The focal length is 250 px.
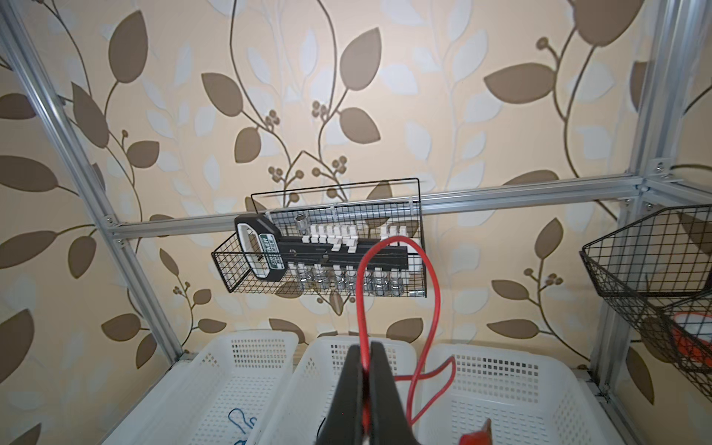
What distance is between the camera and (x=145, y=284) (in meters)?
0.741

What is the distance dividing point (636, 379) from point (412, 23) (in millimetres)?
766

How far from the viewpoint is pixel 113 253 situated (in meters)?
0.693

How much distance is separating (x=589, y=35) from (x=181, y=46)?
0.723m

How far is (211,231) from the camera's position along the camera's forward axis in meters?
0.618

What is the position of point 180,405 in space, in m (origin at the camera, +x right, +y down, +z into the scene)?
(-0.421, 0.404, 0.568)

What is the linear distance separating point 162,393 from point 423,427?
0.720 meters

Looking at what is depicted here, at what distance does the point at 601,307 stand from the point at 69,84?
1.258 metres

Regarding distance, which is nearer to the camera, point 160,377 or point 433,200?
point 433,200

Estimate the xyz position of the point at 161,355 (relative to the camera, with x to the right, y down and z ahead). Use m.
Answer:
(-0.657, 0.421, 0.802)

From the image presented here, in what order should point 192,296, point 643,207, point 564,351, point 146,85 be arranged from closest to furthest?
point 643,207, point 146,85, point 564,351, point 192,296

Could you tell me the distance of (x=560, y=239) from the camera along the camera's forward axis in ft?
1.619

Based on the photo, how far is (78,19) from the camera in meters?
0.513

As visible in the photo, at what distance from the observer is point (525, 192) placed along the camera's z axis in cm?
44.7

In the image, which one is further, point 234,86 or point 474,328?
point 474,328

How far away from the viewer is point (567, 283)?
521mm

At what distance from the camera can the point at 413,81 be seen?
0.445 metres
